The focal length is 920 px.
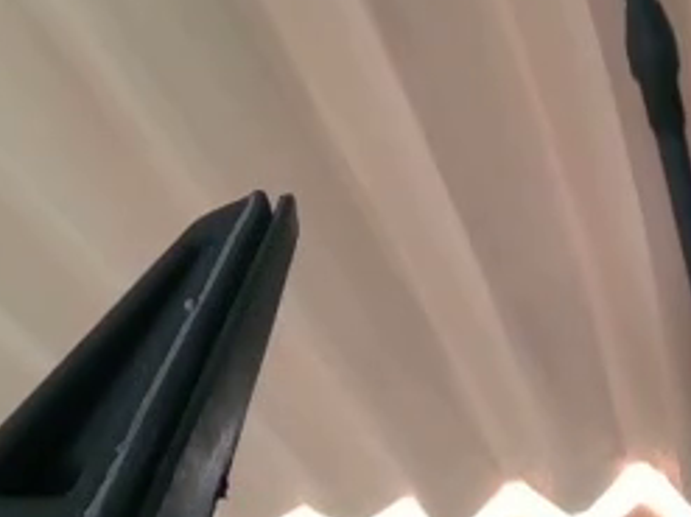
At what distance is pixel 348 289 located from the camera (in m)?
1.000

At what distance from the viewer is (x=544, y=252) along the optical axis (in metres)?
0.913

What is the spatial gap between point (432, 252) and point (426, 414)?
287 millimetres

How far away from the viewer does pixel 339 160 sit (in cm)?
87.2

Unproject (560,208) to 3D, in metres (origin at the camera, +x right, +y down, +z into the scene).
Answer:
(0.210, -0.050, 0.866)

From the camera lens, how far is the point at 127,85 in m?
0.852

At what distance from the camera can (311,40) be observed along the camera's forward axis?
2.570 ft

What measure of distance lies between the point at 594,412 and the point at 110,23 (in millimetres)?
683

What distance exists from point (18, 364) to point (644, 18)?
0.887 metres

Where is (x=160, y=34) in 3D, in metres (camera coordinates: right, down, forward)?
(-0.148, -0.188, 0.812)

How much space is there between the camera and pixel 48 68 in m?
0.852

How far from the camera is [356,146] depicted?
2.804 ft

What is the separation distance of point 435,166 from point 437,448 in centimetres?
47.0

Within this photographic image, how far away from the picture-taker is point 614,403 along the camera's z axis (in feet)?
3.507

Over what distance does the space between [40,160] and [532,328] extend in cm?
51.7

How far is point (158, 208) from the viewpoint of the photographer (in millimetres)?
952

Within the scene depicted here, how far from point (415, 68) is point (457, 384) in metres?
0.437

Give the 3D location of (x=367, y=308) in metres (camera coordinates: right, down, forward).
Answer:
(0.029, 0.054, 1.017)
